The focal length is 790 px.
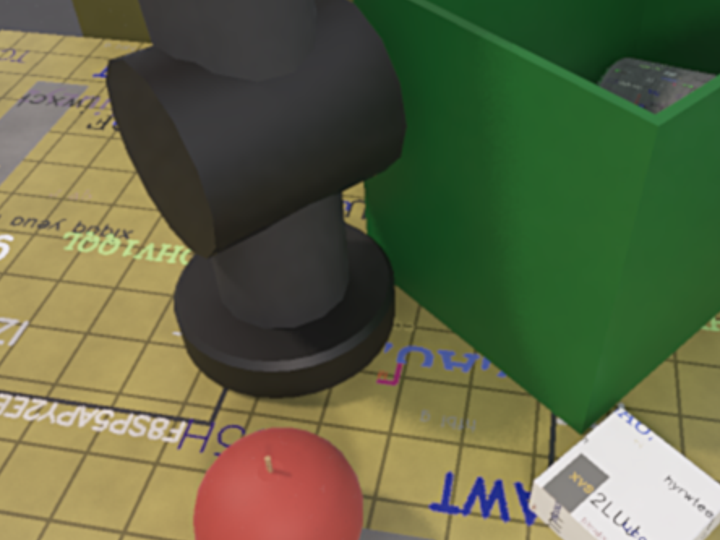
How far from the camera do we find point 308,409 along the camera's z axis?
0.490 metres

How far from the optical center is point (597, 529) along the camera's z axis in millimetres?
391

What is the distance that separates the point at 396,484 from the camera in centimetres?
44.9

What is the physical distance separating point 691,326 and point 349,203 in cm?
27.4

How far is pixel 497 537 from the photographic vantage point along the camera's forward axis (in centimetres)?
42.2

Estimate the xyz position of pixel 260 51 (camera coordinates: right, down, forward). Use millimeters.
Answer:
(-47, -103, 374)

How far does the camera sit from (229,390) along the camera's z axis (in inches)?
19.63

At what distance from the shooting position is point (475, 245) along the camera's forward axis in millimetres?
457

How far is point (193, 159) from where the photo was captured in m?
0.365

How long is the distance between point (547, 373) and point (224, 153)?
227mm

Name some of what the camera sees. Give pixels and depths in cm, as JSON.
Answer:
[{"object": "box", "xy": [630, 505], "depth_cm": 39.9}]

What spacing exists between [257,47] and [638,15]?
389 mm

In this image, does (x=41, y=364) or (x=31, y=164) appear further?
(x=31, y=164)

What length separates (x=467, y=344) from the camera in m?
0.519

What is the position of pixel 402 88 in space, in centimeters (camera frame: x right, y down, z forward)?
(2.4, -10.2, 44.0)

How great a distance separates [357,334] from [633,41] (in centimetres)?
36.3
